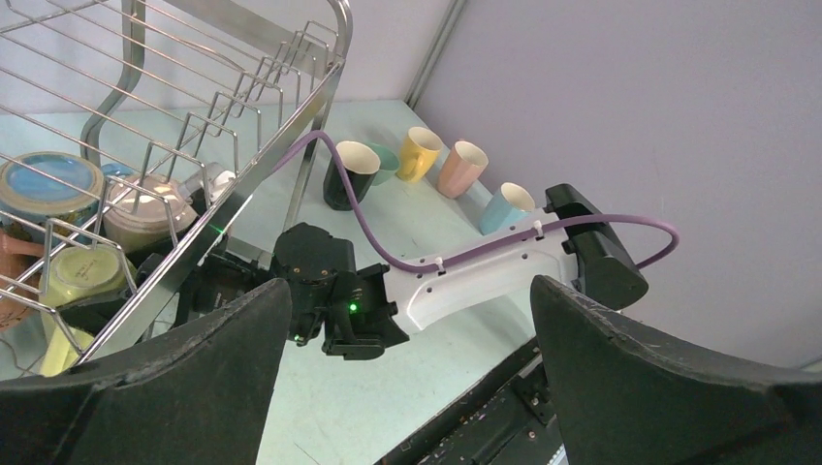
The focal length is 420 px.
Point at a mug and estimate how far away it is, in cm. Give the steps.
Pixel: (466, 162)
Opposite edges: (442, 193), (477, 146)
Apparent size = sqrt((477 - 442)**2 + (193 - 146)**2) = 59 px
Physical size ~ 12.7 cm
Depth = focal length * physical size / apparent size = 420 * 12.7 / 59 = 90.4 cm
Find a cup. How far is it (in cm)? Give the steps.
Pixel: (509, 207)
Opposite edges: (482, 232), (524, 190)
Apparent size = sqrt((524 - 482)**2 + (232 - 190)**2) = 59 px
Physical size ~ 12.6 cm
Depth = focal length * physical size / apparent size = 420 * 12.6 / 59 = 89.7 cm
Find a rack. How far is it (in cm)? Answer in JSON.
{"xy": [206, 55], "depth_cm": 73.8}
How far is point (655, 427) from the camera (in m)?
0.073
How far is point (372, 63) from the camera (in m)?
1.004
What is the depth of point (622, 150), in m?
0.844
